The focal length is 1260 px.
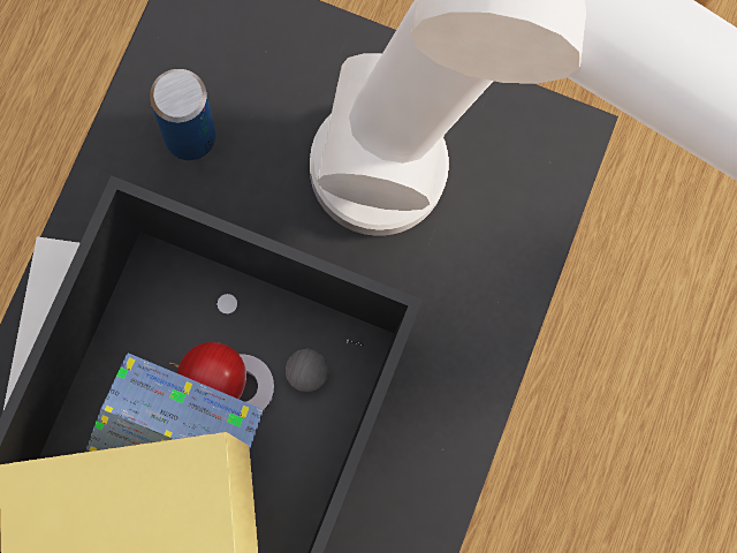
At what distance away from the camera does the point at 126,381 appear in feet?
3.651

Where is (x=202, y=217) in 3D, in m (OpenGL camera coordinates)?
(-0.148, 0.053, -1.121)

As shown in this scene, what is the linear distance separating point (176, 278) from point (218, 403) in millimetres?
193

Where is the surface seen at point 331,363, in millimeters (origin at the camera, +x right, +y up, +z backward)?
(-38, -88, -1270)

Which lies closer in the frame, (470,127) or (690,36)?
(690,36)

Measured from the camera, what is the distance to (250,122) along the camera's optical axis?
131.7 cm

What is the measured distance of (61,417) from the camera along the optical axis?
4.085 ft

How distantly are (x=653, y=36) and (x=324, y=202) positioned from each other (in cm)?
54.4

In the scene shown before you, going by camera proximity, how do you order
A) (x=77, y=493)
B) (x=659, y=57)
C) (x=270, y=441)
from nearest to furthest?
1. (x=659, y=57)
2. (x=77, y=493)
3. (x=270, y=441)

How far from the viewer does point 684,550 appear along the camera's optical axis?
6.977ft

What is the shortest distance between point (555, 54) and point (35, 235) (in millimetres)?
1552

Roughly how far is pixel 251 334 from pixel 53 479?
288mm

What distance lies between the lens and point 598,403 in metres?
2.167

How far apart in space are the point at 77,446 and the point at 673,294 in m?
1.280

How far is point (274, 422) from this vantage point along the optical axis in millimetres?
1256

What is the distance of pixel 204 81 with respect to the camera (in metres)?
1.323

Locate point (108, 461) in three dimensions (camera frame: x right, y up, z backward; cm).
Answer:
(-21.6, -15.4, -104.5)

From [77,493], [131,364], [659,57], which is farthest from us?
[131,364]

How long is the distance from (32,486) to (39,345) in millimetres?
124

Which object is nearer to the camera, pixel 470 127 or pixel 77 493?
pixel 77 493

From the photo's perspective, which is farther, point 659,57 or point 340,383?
point 340,383

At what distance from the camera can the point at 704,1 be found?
6.797ft

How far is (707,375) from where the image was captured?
7.174ft
